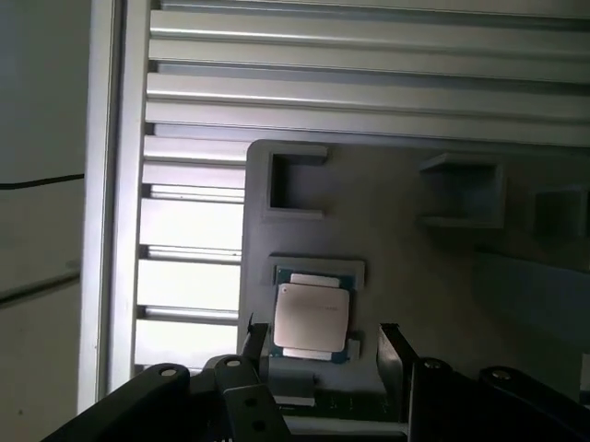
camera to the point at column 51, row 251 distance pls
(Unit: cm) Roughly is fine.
Depth: 107 centimetres.

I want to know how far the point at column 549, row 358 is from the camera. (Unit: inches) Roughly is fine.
It's 9 inches away.

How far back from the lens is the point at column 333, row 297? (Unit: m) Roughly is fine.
Around 0.21 metres.

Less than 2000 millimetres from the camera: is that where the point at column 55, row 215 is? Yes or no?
yes

